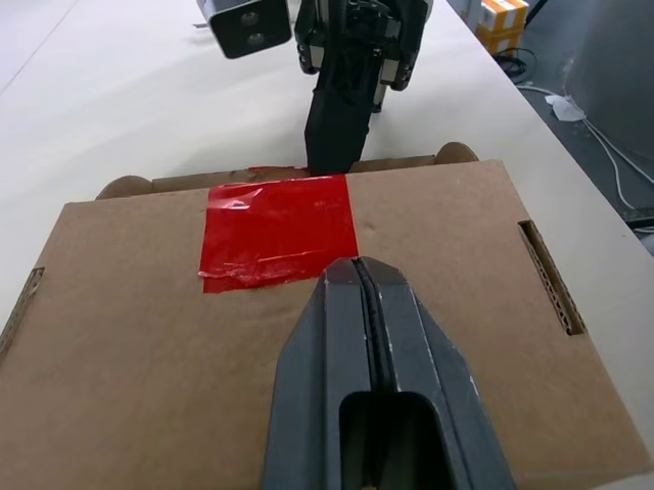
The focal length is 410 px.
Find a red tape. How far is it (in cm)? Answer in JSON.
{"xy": [278, 232], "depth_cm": 11.5}
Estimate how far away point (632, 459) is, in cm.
7.6
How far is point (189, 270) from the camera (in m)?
0.110
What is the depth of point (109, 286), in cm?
10.8
